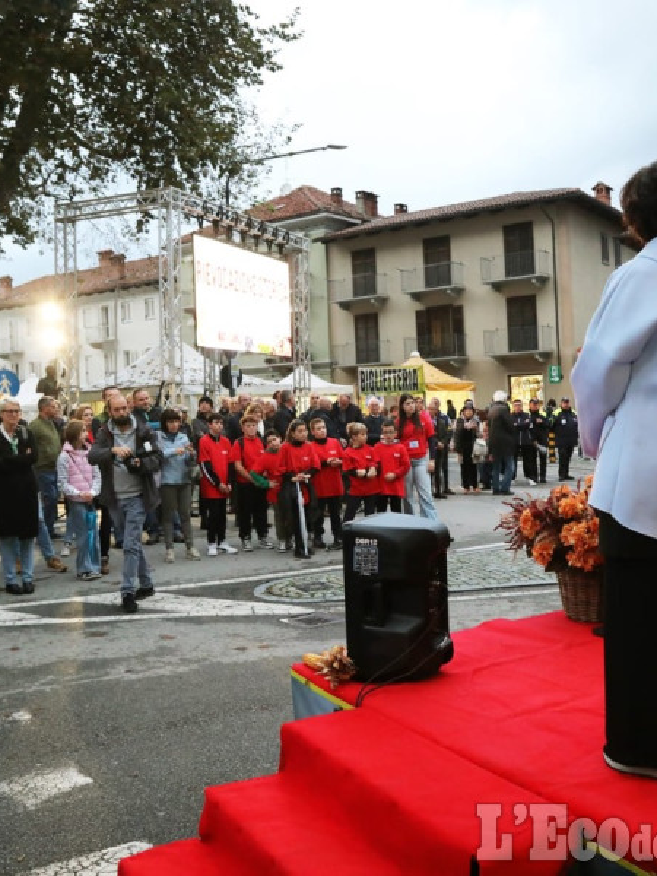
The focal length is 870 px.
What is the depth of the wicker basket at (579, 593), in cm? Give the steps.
Opposite edges: (578, 569), (578, 622)
Actual size ≈ 28.3 cm
Size in the image = 622 - 569 = 53 px
Distance = focal length × actual size / size in the image = 870 × 28.3 / 53 = 464.5 cm
